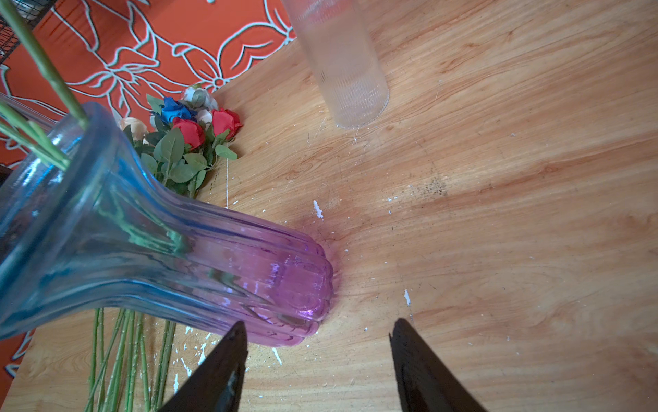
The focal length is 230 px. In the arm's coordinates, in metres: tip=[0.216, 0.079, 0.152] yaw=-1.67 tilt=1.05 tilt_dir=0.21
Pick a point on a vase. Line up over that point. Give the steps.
Vase: at (178, 250)
Going straight down, the gripper lands at: (394, 332)
Gap right in the picture ≈ -0.067 m
Gap up in the picture ≈ 0.035 m
Picture right, in the arm's axes = (cos(yaw), sin(yaw)) = (cos(-1.67), sin(-1.67)) = (-0.099, -0.995)
Picture up, in the arm's axes = (-sin(yaw), cos(yaw)) = (0.995, -0.099)
Move = gap right · picture right + gap up · picture up = -0.067 · (-0.099, -0.995) + 0.035 · (0.995, -0.099) = (0.041, 0.063) m
New position = tip + move = (0.216, 0.079) + (0.041, 0.063) = (0.257, 0.142) m
Length of the move = √(0.041² + 0.063²) = 0.075 m
Already lined up (within 0.02 m)? 0.075 ≥ 0.02, so no
